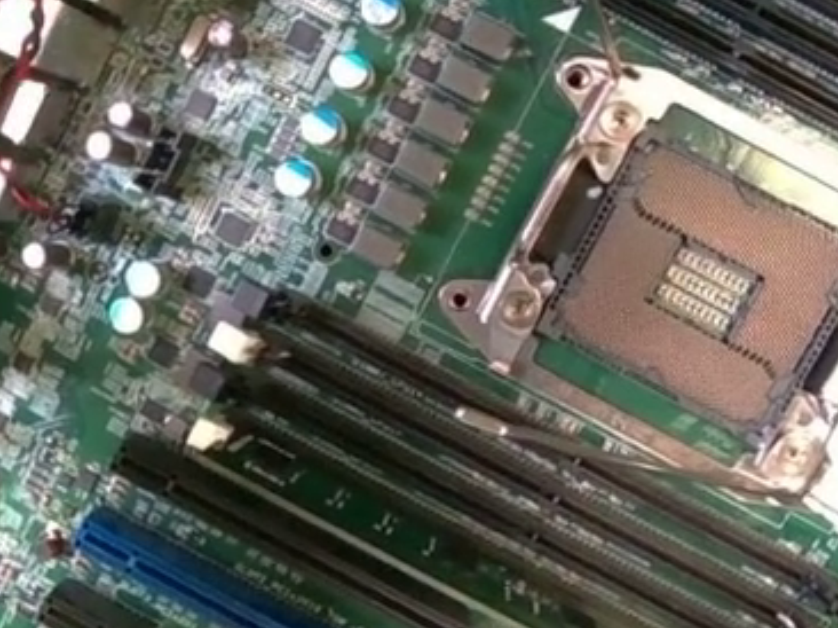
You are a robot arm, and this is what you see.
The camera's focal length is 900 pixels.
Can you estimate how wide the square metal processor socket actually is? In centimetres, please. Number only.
6
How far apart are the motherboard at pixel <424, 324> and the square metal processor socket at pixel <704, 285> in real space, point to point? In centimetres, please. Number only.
6
